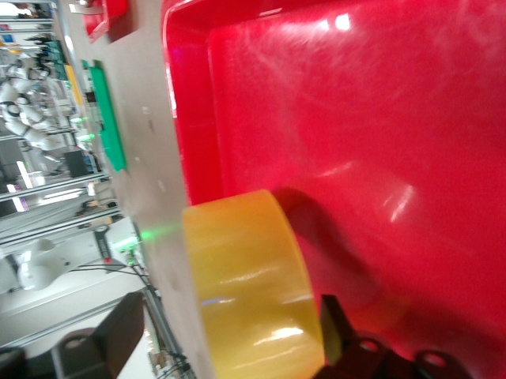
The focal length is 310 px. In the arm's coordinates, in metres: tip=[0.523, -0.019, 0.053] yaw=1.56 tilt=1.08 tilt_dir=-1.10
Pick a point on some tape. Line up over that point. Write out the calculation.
Tape: pixel (249, 293)
Where the gripper would land: (310, 263)
Gap right in the picture ≈ 0.024 m (measured in the arm's xy plane; from this camera angle, the point appears left of the landing spot)
Gap up in the picture ≈ 0.033 m (measured in the arm's xy plane; from this camera angle, the point appears below the landing spot)
Picture right, in the arm's axes = (cos(yaw), sin(yaw)) = (cos(1.56), sin(1.56)) = (0.011, 1.000)
Picture up, in the arm's axes = (-sin(yaw), cos(yaw)) = (-1.000, 0.011)
Move = gap right × picture right + gap up × picture up = 0.024 × (0.011, 1.000) + 0.033 × (-1.000, 0.011) = (-0.033, 0.024) m
New position = tip + move = (0.523, -0.019) + (-0.033, 0.024) = (0.490, 0.005) m
Length of the move = √((-0.033)² + 0.024²) = 0.041 m
Lined up before moving (within 0.02 m)? 0.041 ≥ 0.02, so no
